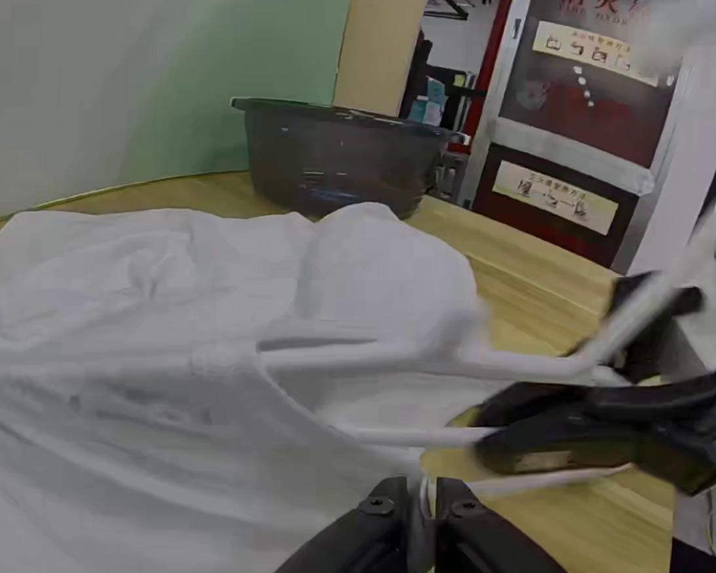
camera to the point at (172,266) distance pls Answer: Around 11.5 in
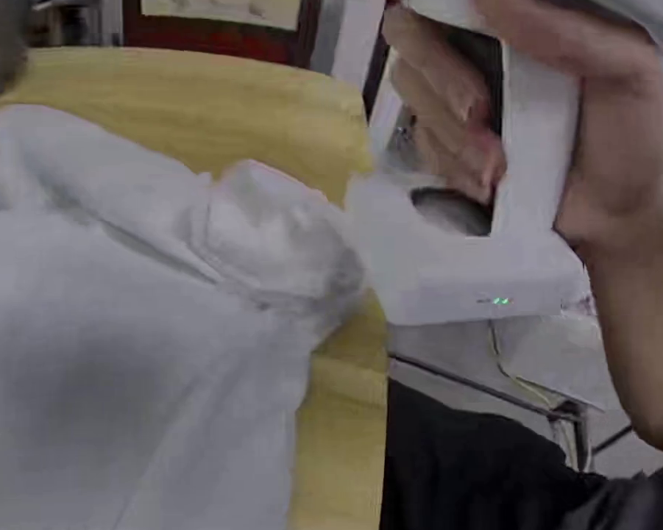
camera to the point at (306,348) distance pls Answer: Around 7.7 in
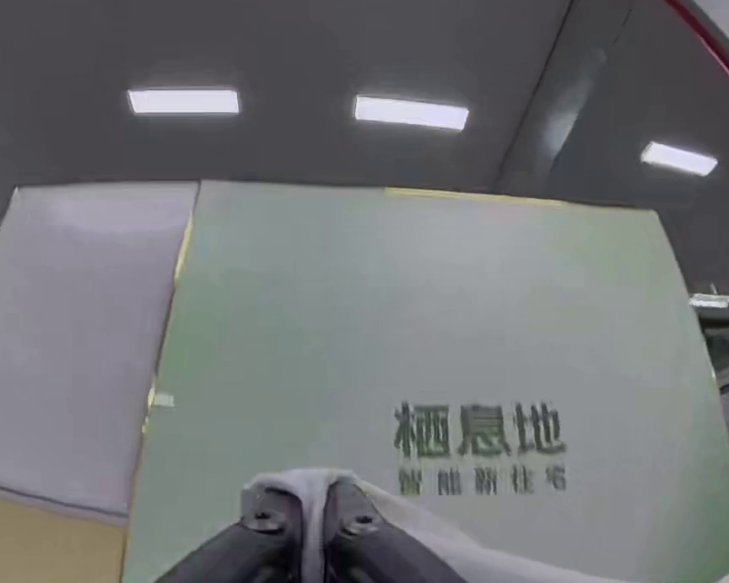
camera to the point at (343,201) distance pls Answer: Around 40.4 in
